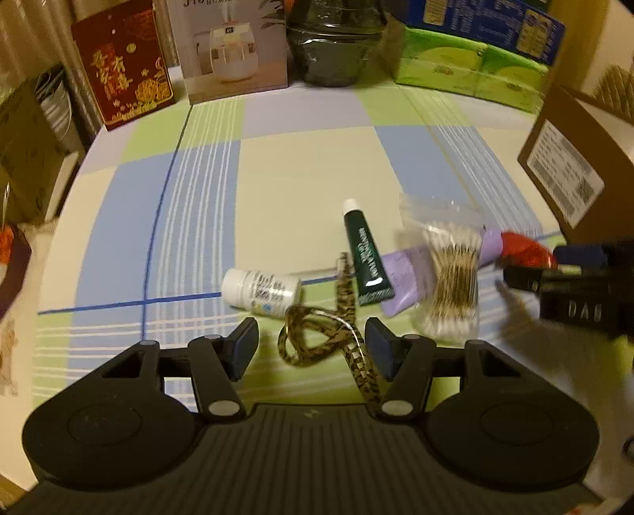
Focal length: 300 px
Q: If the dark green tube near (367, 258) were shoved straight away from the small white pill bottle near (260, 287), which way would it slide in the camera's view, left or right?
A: Right.
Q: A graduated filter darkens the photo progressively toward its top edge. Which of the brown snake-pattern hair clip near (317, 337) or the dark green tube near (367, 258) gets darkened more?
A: The dark green tube.
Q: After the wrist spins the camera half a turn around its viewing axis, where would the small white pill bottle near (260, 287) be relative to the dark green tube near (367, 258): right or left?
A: Right.
